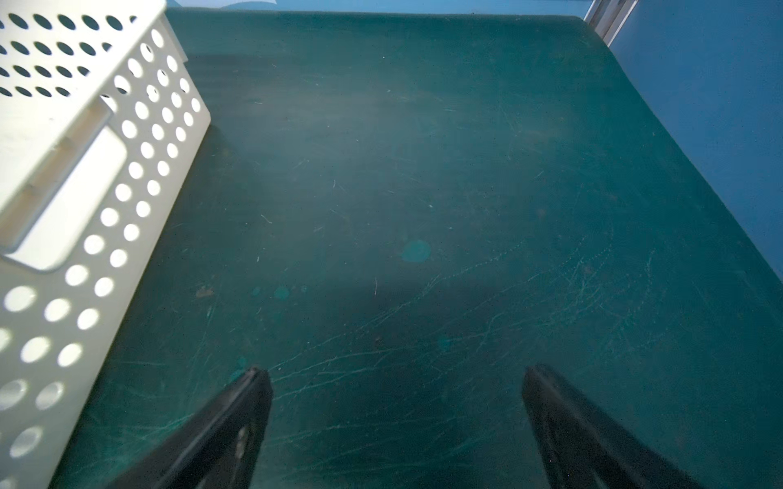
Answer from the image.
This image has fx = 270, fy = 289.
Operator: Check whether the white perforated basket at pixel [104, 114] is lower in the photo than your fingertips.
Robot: no
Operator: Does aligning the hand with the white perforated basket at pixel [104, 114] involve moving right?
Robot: no
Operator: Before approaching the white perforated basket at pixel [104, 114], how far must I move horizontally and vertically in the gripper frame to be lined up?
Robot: 13.7 centimeters left, 7.7 centimeters up
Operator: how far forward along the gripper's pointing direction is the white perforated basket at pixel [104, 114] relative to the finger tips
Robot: 7.6 centimeters
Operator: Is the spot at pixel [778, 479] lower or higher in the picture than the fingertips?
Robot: lower
